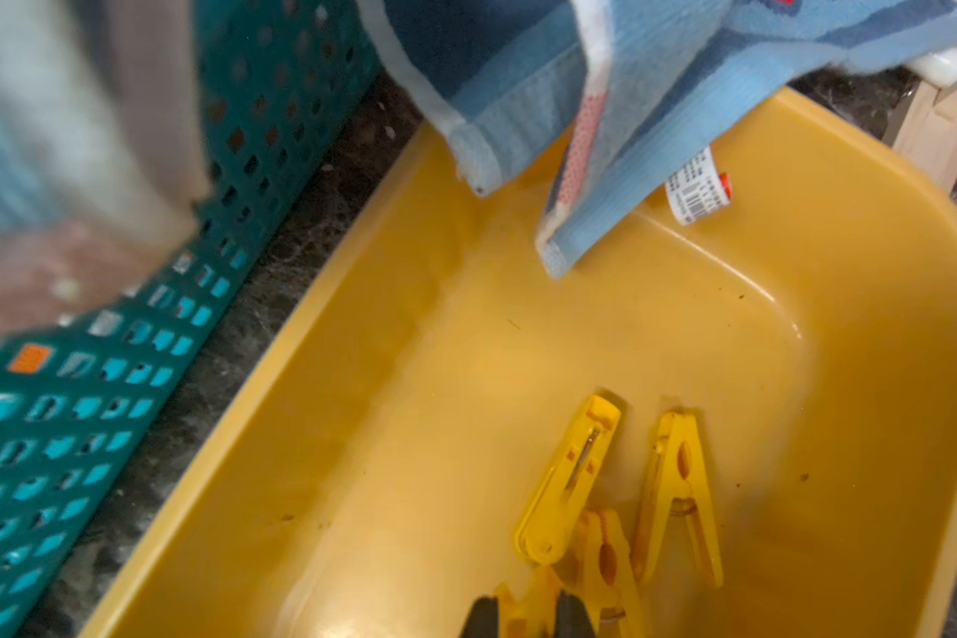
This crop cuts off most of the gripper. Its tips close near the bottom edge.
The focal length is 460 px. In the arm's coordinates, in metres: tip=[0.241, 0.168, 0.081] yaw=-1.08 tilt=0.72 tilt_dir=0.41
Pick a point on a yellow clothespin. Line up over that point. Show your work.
Yellow clothespin: pixel (549, 522)
Going straight down, the gripper lands at: (525, 618)
Gap right in the image ~ 0.011 m
Gap up in the image ~ 0.014 m
Image right, in the arm's axes = (cos(yaw), sin(yaw)) = (cos(-1.08), sin(-1.08)) = (0.471, -0.882)
Image up, in the arm's axes = (-sin(yaw), cos(yaw)) = (0.882, 0.471)
Move = gap right * image right + gap up * image up = 0.011 * (0.471, -0.882) + 0.014 * (0.882, 0.471) = (0.018, -0.003) m
Goal = tip + move = (0.241, 0.168) + (0.018, -0.003) = (0.259, 0.165) m
Length of the move = sqrt(0.018**2 + (-0.003)**2) = 0.018 m
Already lined up (within 0.02 m)? 0.018 < 0.02, so yes
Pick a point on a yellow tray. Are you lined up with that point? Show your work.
Yellow tray: pixel (809, 316)
Going straight down, the gripper lands at: (525, 618)
Gap right in the image ~ 0.110 m
Gap up in the image ~ 0.083 m
Image right, in the arm's axes = (cos(yaw), sin(yaw)) = (cos(-1.08), sin(-1.08)) = (0.471, -0.882)
Image up, in the arm's axes = (-sin(yaw), cos(yaw)) = (0.882, 0.471)
Move = gap right * image right + gap up * image up = 0.110 * (0.471, -0.882) + 0.083 * (0.882, 0.471) = (0.125, -0.058) m
Goal = tip + move = (0.241, 0.168) + (0.125, -0.058) = (0.366, 0.110) m
Length of the move = sqrt(0.125**2 + (-0.058)**2) = 0.138 m
Lined up (within 0.02 m)? 0.138 >= 0.02, so no
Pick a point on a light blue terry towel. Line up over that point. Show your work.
Light blue terry towel: pixel (635, 37)
Going straight down, the gripper lands at: (525, 618)
Gap right in the image ~ 0.016 m
Gap up in the image ~ 0.100 m
Image right, in the arm's axes = (cos(yaw), sin(yaw)) = (cos(-1.08), sin(-1.08)) = (0.471, -0.882)
Image up, in the arm's axes = (-sin(yaw), cos(yaw)) = (0.882, 0.471)
Move = gap right * image right + gap up * image up = 0.016 * (0.471, -0.882) + 0.100 * (0.882, 0.471) = (0.096, 0.033) m
Goal = tip + move = (0.241, 0.168) + (0.096, 0.033) = (0.337, 0.201) m
Length of the move = sqrt(0.096**2 + 0.033**2) = 0.102 m
Already lined up (within 0.02 m)? 0.102 >= 0.02, so no
